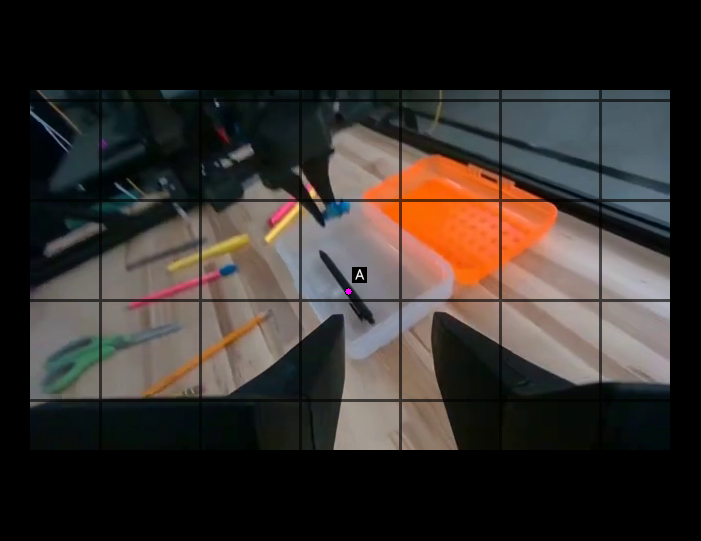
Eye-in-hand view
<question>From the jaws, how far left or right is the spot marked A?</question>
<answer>Laterally, the spot marked A lies away from the gripper tips by 0.8 inches to the left.</answer>
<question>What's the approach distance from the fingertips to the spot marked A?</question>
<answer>Ignoring sideways offset, the spot marked A is ahead of the fingertips along the gripper's pointing direction by 9.2 inches.</answer>
